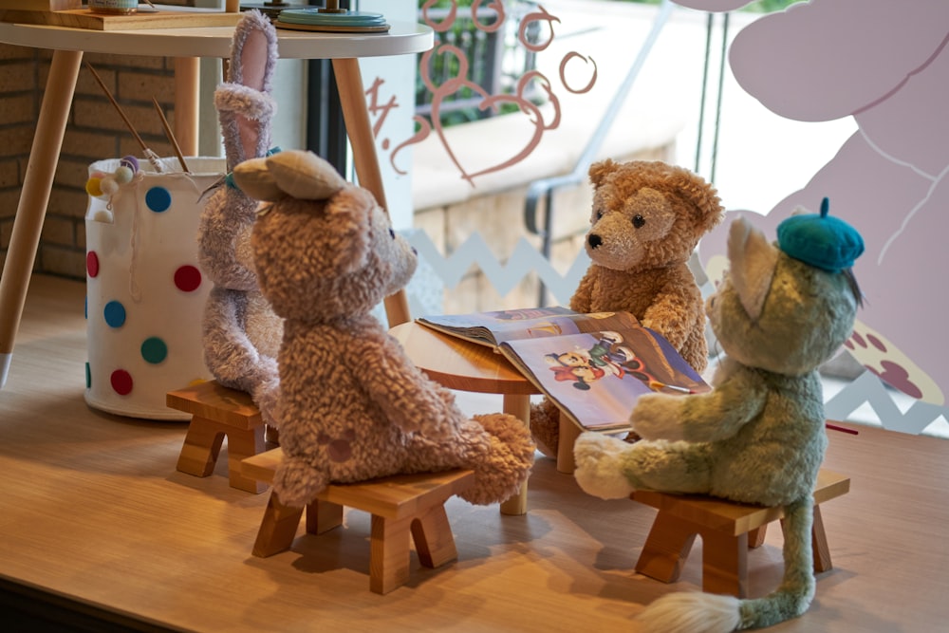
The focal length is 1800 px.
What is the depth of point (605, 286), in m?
1.98
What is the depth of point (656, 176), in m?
1.91
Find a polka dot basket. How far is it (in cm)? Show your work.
Pixel: (144, 284)
Edges: (137, 417), (152, 166)
Size in the image = √((152 − 137)² + (417 − 166)²) = 251 px
True size ≈ 28.1 cm
Distance from the camera = focal length × true size / size in the image = 1800 × 28.1 / 251 = 201.5 cm
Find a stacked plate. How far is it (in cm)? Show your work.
Pixel: (331, 21)
Edges: (277, 18), (388, 25)
Size in the image = √((388 − 277)² + (25 − 18)²) = 111 px
True size ≈ 12.7 cm
Distance from the camera = focal length × true size / size in the image = 1800 × 12.7 / 111 = 205.9 cm
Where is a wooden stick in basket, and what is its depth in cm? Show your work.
Pixel: (127, 122)
Edges: (86, 62), (161, 171)
Size in the image = √((161 − 86)² + (171 − 62)²) = 132 px
True size ≈ 15.2 cm
Distance from the camera = focal length × true size / size in the image = 1800 × 15.2 / 132 = 207.3 cm
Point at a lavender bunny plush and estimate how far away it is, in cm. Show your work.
Pixel: (232, 224)
Edges: (244, 13), (264, 420)
Size in the image = √((264 − 244)² + (420 − 13)²) = 407 px
True size ≈ 43.1 cm
Distance from the camera = focal length × true size / size in the image = 1800 × 43.1 / 407 = 190.6 cm
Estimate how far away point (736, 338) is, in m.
1.62
